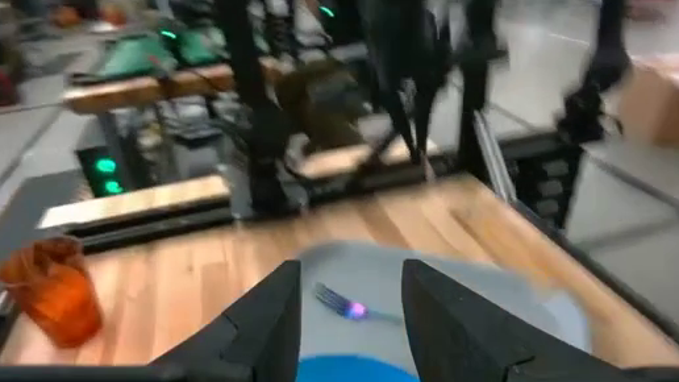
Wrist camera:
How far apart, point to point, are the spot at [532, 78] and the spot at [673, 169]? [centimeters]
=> roughly 141.8 centimeters
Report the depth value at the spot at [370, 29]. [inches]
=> 14.9 inches, roughly.
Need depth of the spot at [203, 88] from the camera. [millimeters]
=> Around 1597 millimeters.
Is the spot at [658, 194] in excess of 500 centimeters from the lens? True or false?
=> false
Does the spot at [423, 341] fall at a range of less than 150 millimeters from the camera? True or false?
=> true
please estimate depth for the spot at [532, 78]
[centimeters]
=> The depth is 361.5 centimeters.
